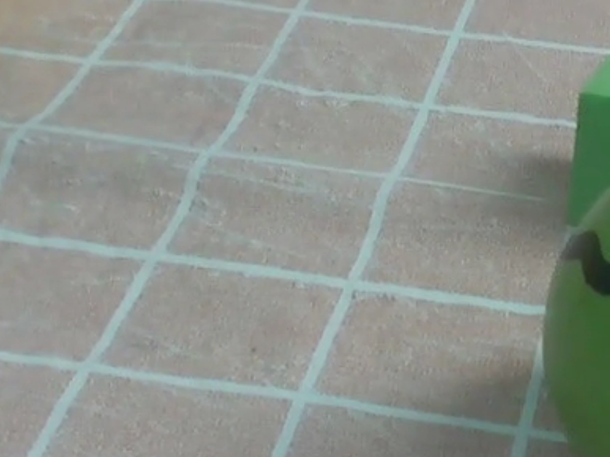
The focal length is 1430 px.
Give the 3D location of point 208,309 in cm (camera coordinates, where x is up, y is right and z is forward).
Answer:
(-1.9, -2.2, 33.1)

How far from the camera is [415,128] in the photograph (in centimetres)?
38.4

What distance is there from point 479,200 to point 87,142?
0.344ft

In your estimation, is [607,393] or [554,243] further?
[554,243]

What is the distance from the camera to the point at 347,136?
1.252 ft

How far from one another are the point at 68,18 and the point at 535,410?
0.683 ft

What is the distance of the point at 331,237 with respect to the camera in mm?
348

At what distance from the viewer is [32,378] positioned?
1.039 ft

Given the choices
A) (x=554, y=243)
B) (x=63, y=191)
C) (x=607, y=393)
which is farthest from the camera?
(x=63, y=191)

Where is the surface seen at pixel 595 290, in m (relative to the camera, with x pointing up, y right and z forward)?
(-0.010, 0.049, 0.238)

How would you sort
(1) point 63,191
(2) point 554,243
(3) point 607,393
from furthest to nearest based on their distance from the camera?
(1) point 63,191
(2) point 554,243
(3) point 607,393

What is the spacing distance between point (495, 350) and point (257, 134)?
104mm

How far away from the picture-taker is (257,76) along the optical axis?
40.8cm

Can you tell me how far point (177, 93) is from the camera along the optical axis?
402mm

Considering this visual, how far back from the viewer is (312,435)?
29.6 centimetres

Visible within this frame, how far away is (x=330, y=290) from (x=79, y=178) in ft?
0.26

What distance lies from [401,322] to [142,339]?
0.189 feet

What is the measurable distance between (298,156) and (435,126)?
38 millimetres

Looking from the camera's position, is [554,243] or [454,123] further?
[454,123]

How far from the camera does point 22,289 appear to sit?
34.1cm

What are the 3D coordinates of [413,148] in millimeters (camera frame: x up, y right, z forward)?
(21, 28, 376)

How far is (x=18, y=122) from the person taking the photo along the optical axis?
1.297 feet
